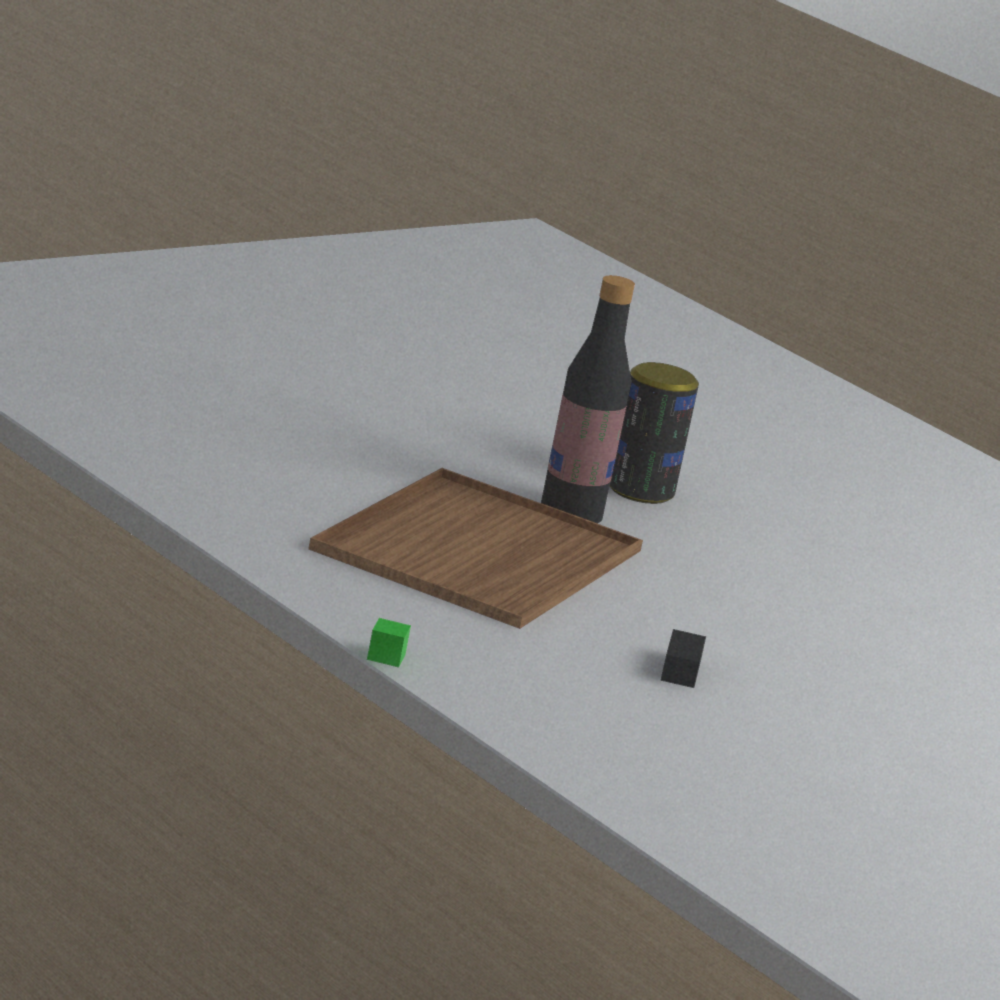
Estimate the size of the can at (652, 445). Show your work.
Physical span ≈ 13.4 cm
Endpoints: (642, 502), (667, 364)
Span in the image = √((667 − 642)² + (502 − 364)²) = 140 px
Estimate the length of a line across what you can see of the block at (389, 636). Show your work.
Physical span ≈ 3.6 cm
Endpoints: (384, 663), (393, 621)
Span in the image = √((393 − 384)² + (663 − 621)²) = 43 px
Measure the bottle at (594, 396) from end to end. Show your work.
Physical span ≈ 22.7 cm
Endpoints: (570, 513), (620, 276)
Span in the image = √((620 − 570)² + (513 − 276)²) = 242 px
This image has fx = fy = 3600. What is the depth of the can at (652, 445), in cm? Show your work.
Depth = focal length × physical span / span in the image = 3600 × 13.4 / 140 = 344.6 cm
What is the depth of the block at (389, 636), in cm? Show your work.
Depth = focal length × physical span / span in the image = 3600 × 3.6 / 43 = 301.4 cm
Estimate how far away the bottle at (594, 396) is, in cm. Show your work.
Depth = focal length × physical span / span in the image = 3600 × 22.7 / 242 = 337.7 cm
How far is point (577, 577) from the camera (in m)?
3.218
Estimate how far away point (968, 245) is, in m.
7.311
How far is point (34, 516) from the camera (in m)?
5.155
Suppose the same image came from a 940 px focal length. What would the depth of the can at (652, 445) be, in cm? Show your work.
Depth = focal length × physical span / span in the image = 940 × 13.4 / 140 = 90.0 cm
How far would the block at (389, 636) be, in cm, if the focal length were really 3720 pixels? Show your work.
Depth = focal length × physical span / span in the image = 3720 × 3.6 / 43 = 311.4 cm
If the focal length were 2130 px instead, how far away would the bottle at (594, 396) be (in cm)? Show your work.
Depth = focal length × physical span / span in the image = 2130 × 22.7 / 242 = 199.8 cm
